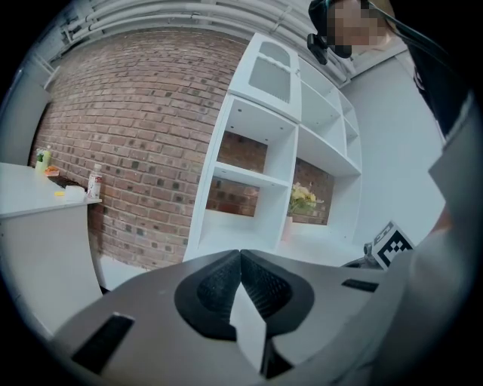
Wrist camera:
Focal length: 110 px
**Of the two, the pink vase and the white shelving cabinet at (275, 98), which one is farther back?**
Between the white shelving cabinet at (275, 98) and the pink vase, the one that lies farther from the camera is the pink vase.

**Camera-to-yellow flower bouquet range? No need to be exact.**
The yellow flower bouquet lies at roughly 53 centimeters from the camera.

